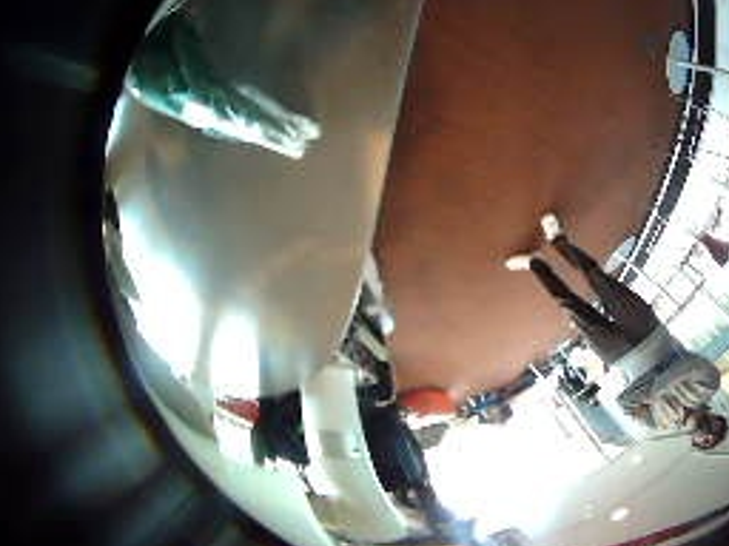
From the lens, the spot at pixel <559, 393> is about 308.8 centimetres away.
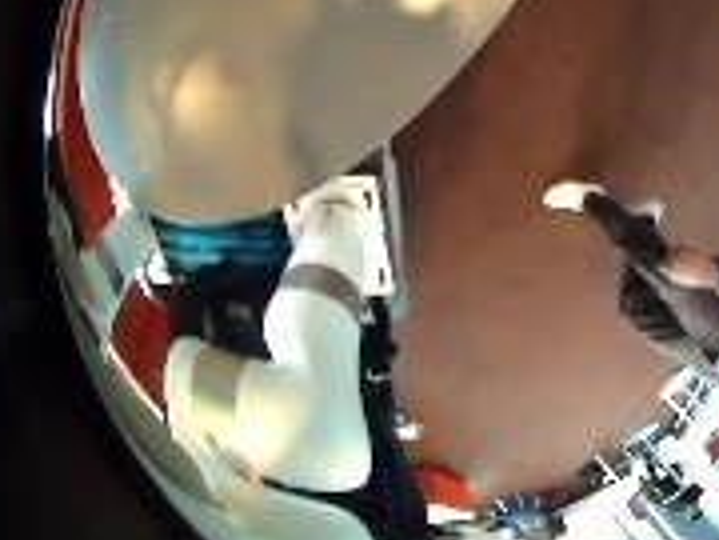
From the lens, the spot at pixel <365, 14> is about 24.2 centimetres away.
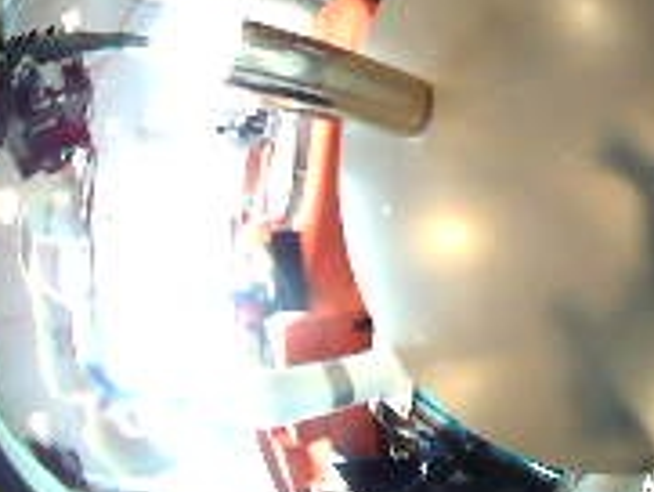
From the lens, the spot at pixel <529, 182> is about 21.4 centimetres away.
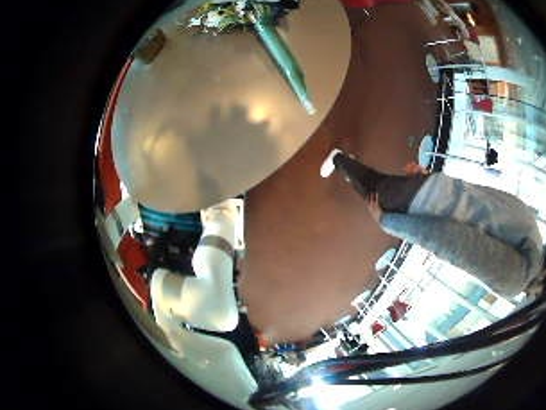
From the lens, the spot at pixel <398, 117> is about 88.0 centimetres away.
